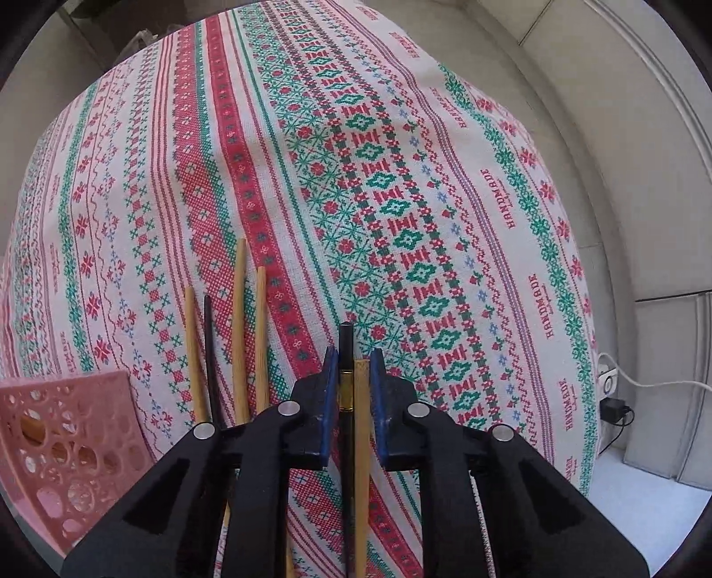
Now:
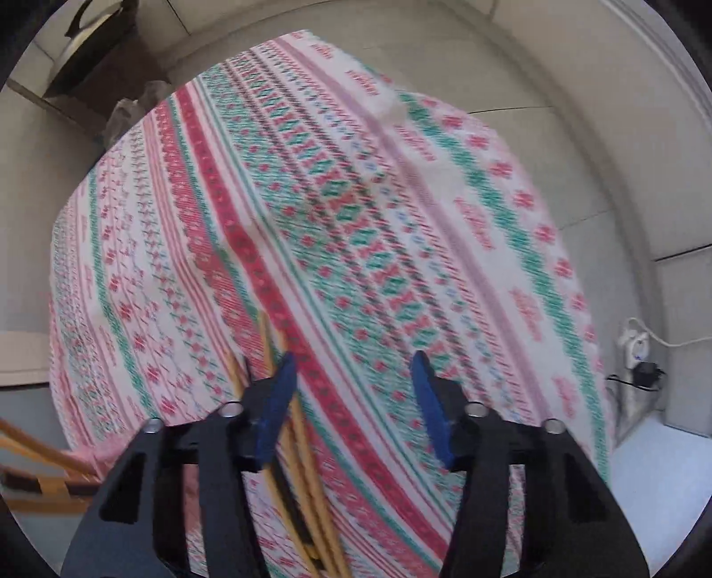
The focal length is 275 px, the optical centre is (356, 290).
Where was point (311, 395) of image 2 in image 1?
[284, 356]
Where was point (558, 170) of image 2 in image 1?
hidden
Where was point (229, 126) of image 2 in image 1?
[255, 51]
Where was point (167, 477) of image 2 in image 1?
on the gripper
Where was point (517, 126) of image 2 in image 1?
hidden
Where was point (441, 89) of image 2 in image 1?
hidden
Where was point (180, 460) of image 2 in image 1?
on the gripper
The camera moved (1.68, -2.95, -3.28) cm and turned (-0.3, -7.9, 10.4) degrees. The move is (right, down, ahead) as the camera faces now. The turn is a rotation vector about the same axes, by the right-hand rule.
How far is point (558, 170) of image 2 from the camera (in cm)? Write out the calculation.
Match in image 1: hidden, so can't triangulate
Depth ≈ 42.6 cm
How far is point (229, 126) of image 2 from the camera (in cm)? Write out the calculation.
Match in image 1: (255, 51)
Lens distortion: too large to triangulate
Depth ≈ 17.6 cm
